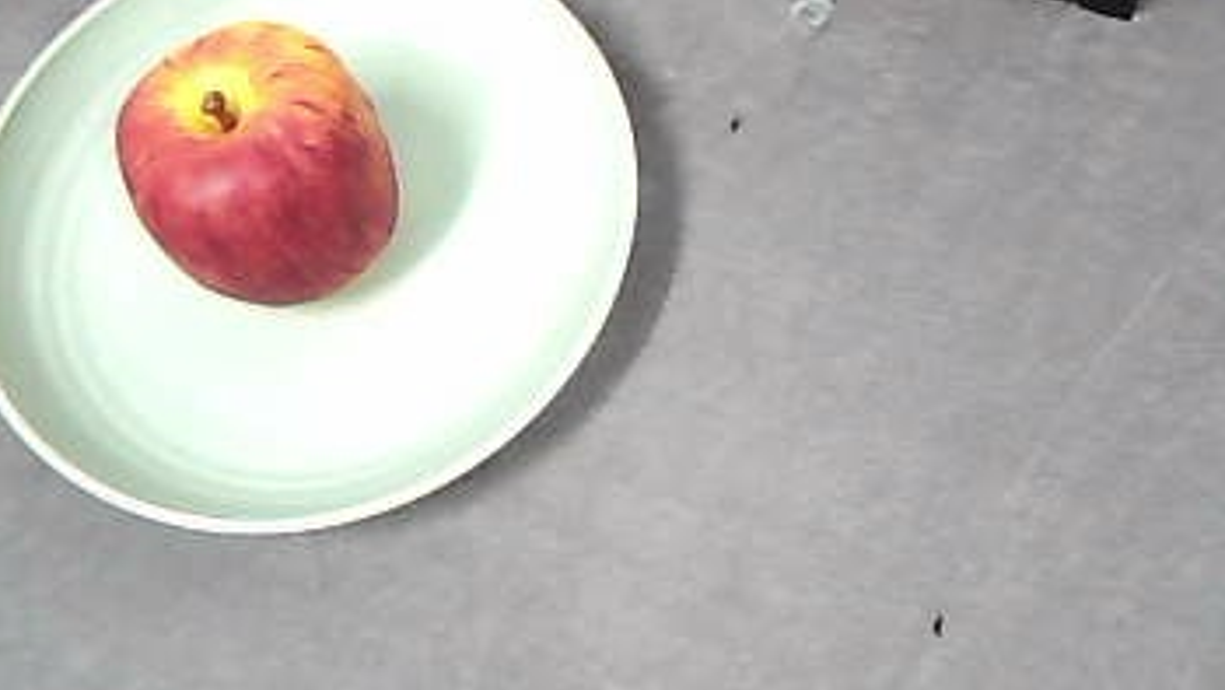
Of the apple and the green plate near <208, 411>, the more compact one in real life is the apple.
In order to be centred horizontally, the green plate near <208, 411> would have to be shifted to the right.
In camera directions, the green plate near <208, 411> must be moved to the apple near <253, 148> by 2 cm right, 7 cm up and 5 cm back.
